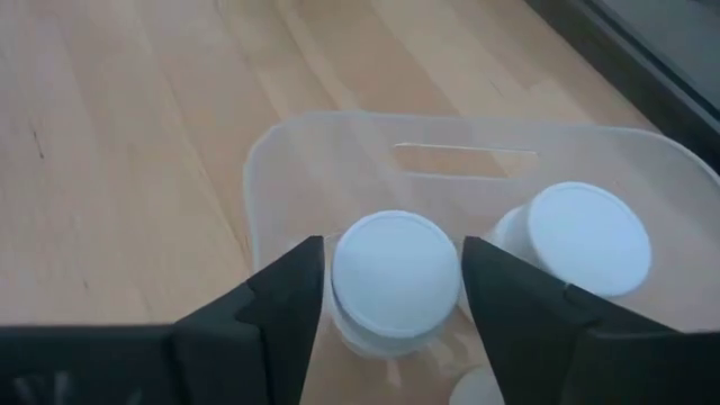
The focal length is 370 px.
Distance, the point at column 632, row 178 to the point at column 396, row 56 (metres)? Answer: 0.151 m.
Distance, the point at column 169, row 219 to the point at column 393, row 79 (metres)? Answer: 0.147 m.
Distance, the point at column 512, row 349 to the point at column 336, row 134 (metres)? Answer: 0.150 m.
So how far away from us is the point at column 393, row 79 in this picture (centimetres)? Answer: 22.1 cm.
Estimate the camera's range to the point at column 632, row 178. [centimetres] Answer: 19.7 cm.
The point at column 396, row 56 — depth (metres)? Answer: 0.229 m.
